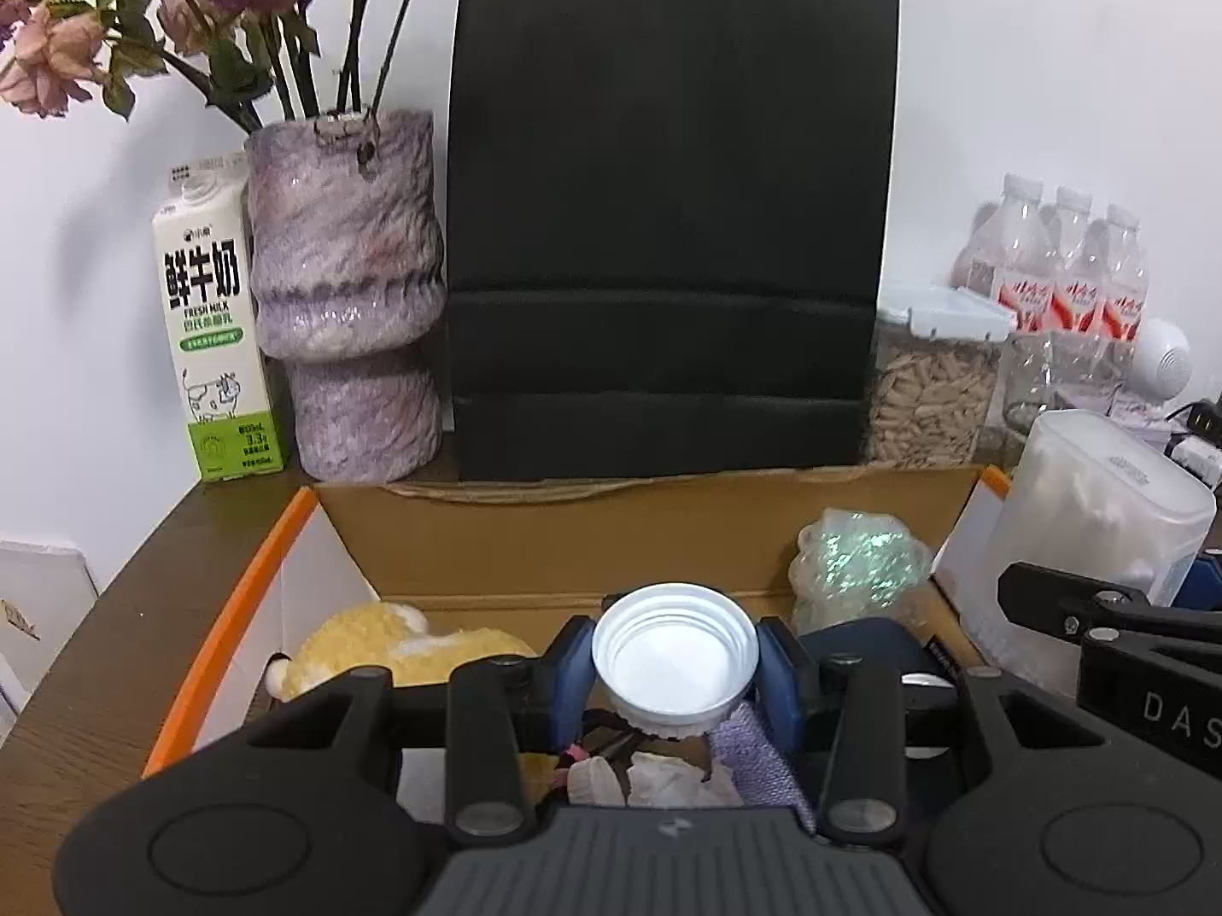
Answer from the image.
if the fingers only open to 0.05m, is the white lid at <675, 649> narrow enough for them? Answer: Yep.
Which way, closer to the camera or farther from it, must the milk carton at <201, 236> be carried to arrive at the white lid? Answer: Closer.
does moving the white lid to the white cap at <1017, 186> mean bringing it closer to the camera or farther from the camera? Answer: Farther.
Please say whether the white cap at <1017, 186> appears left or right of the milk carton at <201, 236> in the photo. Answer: Right.
